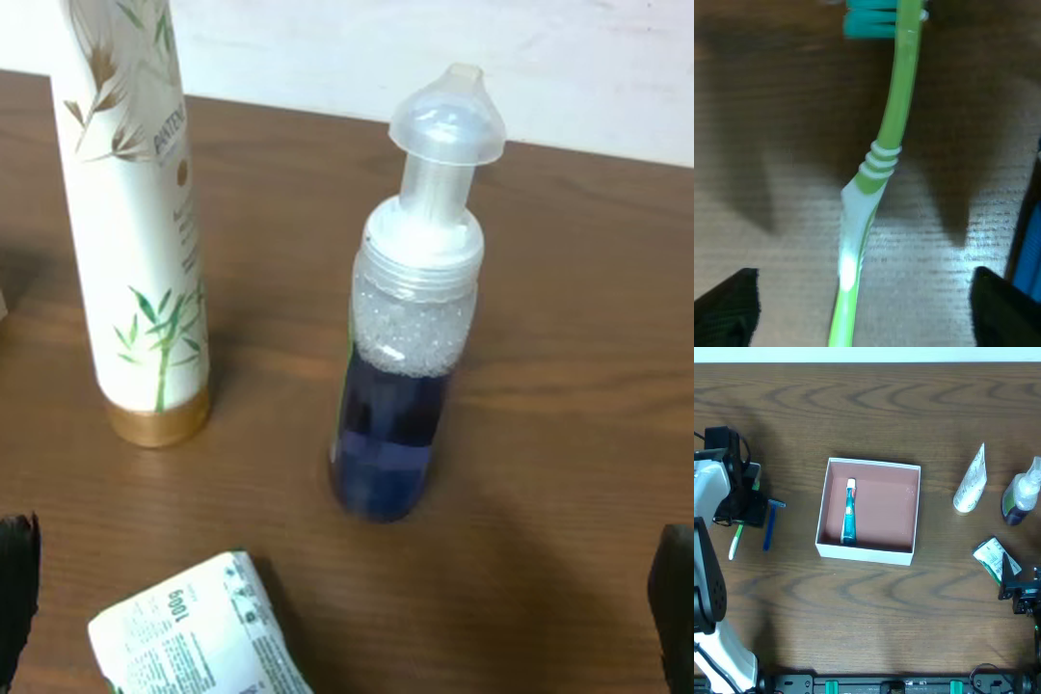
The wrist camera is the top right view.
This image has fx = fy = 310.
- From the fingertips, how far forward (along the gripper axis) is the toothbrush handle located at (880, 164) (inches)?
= 0.3
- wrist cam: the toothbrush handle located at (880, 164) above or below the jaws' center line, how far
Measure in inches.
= 1.4 up
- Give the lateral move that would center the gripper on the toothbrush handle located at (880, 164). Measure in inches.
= 0.3 to the right
